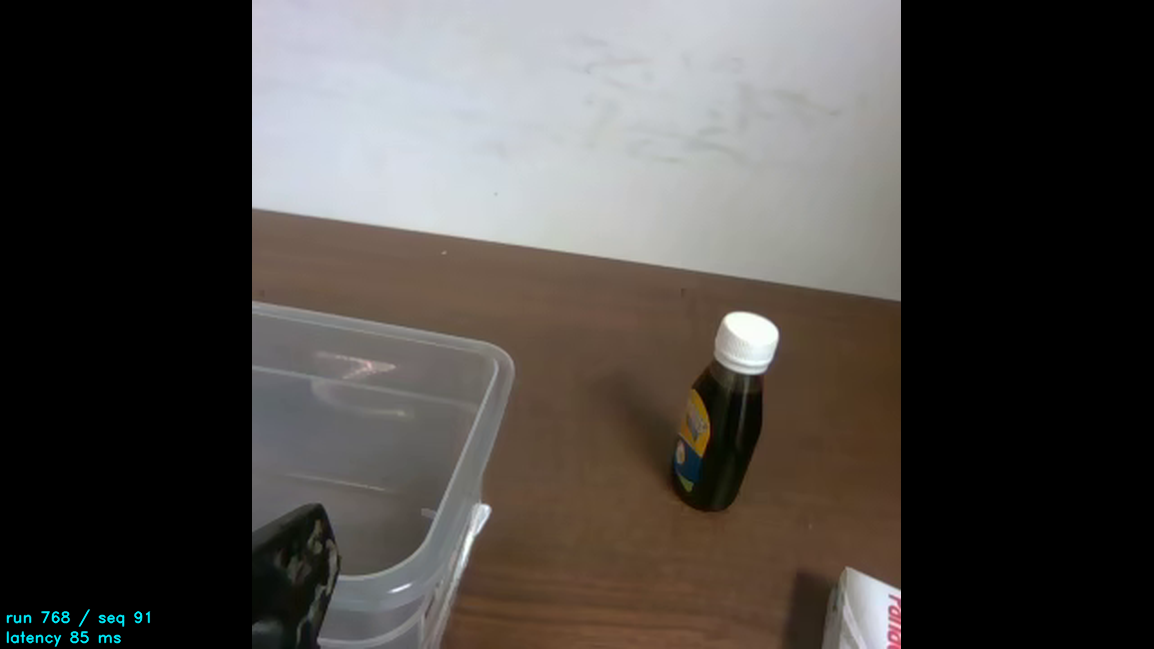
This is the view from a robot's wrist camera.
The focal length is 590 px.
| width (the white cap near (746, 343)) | 2.9 centimeters. |
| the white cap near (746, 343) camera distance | 29.2 centimeters. |
